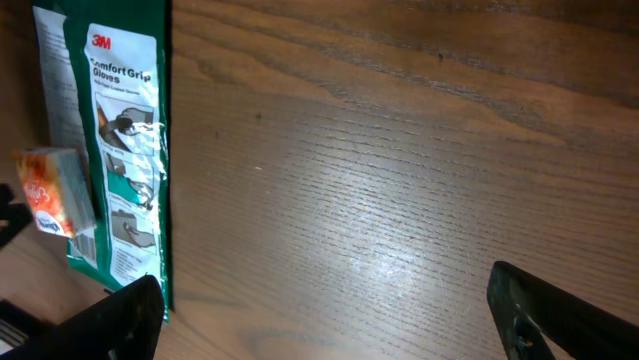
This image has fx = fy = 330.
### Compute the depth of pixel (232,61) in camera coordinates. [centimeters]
I'd say 20.1 centimeters.

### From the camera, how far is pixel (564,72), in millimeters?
Around 140 millimeters.

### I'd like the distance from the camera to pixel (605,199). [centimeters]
I'd estimate 14.9 centimeters.

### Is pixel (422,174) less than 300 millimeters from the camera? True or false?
true

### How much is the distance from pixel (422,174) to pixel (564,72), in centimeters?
Around 7.7 centimeters.

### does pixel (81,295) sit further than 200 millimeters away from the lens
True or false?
true

